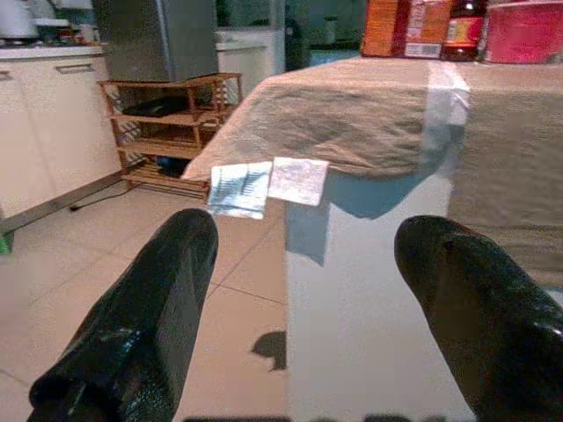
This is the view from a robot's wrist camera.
measured depth of the surface at (518, 86) (cm):
29
closest to lens, the beige cloth at (334, 113) or the folded towel at (263, 184):
beige cloth
Euclidean the folded towel at (263, 184)–the counter at (369, 98) (cm):
16
far object the counter at (369, 98) vs the surface at (303, 124):
surface at (303, 124)
z offset the surface at (255, 375) from the surface at (329, 158) (cm):
52
straight-line distance the surface at (303, 124) to the beige cloth at (334, 113) (cm):
4
camera range to the surface at (339, 124) (cm):
36
